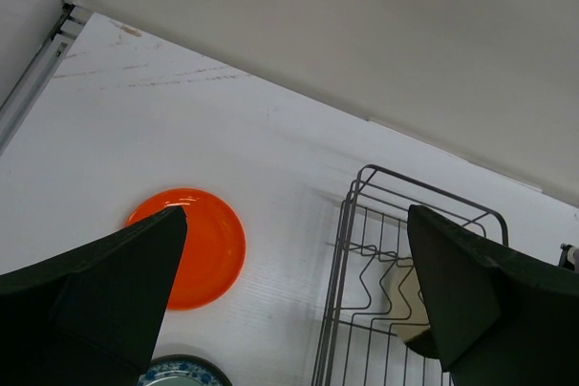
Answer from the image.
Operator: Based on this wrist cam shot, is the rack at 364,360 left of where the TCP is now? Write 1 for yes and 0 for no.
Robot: 0
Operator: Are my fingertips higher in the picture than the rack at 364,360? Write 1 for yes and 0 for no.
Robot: 1.
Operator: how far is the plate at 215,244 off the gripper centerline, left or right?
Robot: I'd say 11.5 centimeters left.
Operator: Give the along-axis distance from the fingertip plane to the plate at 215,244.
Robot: 15.4 centimeters more.
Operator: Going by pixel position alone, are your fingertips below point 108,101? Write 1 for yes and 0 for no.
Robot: 1.
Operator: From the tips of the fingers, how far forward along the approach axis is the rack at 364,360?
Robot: 3.8 centimeters more.
